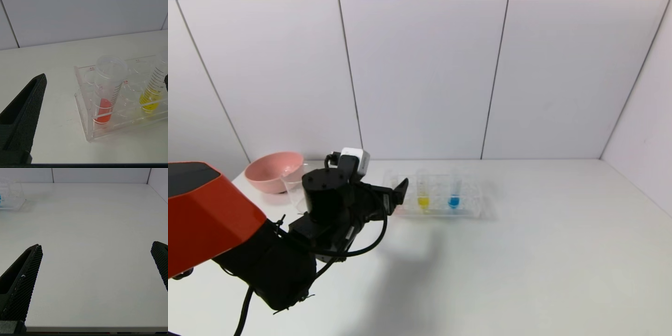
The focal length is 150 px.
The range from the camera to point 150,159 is eight inches.
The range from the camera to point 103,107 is seven inches.
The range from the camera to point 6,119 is three inches.
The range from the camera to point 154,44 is fifteen inches.
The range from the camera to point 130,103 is ten inches.
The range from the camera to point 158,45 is fifteen inches.
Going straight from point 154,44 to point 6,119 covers sixteen inches.
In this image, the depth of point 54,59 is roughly fourteen inches.
